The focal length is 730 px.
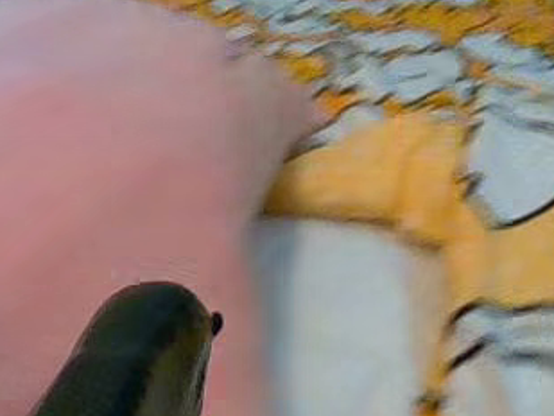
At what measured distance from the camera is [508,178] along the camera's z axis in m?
0.440

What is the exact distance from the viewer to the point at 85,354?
3.14 inches

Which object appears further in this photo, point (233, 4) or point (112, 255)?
point (233, 4)

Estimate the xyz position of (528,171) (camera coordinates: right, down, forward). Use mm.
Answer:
(156, -23, 443)

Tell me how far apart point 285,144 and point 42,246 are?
0.267 metres

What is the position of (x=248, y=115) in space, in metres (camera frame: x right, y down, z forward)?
(-0.014, -0.046, 0.372)

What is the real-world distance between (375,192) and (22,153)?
265 millimetres

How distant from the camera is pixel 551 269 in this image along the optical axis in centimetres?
36.6

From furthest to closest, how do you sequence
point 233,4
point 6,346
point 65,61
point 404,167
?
1. point 233,4
2. point 404,167
3. point 65,61
4. point 6,346

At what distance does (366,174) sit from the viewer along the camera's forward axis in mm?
485

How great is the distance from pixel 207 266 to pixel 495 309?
164mm

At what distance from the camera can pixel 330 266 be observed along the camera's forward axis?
0.430 metres

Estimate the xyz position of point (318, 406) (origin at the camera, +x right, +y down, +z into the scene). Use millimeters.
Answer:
(19, 92, 332)

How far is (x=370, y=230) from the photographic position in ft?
1.533

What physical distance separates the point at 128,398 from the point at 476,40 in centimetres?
86.7

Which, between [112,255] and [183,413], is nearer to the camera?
[183,413]

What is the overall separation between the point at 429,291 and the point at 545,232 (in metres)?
0.073

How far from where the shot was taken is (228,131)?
328 mm

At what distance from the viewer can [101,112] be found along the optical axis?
28.8cm

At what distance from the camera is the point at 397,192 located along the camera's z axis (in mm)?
469

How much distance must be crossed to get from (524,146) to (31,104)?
31.2 cm

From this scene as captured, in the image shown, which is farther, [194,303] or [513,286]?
[513,286]

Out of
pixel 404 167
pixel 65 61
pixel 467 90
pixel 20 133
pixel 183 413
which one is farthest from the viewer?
pixel 467 90
